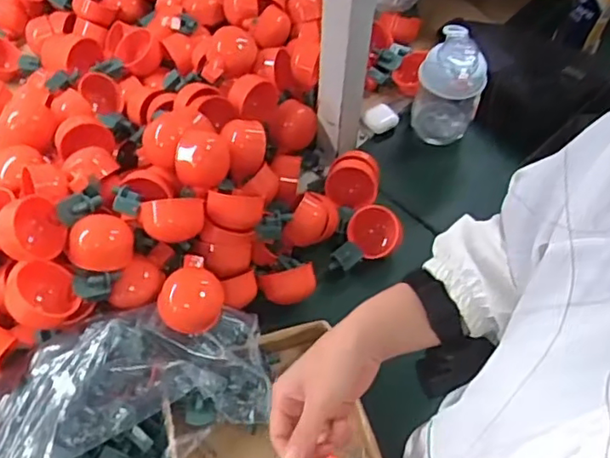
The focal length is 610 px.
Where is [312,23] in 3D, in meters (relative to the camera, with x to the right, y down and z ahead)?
(0.011, -0.300, 0.886)

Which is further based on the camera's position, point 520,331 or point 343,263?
point 343,263

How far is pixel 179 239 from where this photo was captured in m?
0.617

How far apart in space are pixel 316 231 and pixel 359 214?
63 millimetres

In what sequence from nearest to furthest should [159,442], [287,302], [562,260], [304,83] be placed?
1. [562,260]
2. [159,442]
3. [287,302]
4. [304,83]

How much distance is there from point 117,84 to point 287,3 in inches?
10.74

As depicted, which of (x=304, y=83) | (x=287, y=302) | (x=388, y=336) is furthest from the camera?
(x=304, y=83)

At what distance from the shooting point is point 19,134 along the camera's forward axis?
70.3cm

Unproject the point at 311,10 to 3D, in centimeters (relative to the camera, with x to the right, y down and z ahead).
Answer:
(1.0, -31.7, 88.1)

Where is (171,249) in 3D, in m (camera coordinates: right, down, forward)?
(-0.141, 0.022, 0.641)

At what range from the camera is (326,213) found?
0.712 m

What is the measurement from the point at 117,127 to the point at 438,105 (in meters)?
0.430

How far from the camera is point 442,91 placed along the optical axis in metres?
0.741

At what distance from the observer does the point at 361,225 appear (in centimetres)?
74.5

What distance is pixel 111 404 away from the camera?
0.542m

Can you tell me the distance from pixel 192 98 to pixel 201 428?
0.374m

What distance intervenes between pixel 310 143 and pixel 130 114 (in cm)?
23.4

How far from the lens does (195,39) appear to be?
0.848 metres

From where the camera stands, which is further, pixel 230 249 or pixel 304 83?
pixel 304 83

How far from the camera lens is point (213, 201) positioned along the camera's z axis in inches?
24.76

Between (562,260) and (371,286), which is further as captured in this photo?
(371,286)

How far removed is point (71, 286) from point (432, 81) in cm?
47.4

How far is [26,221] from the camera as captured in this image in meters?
0.585
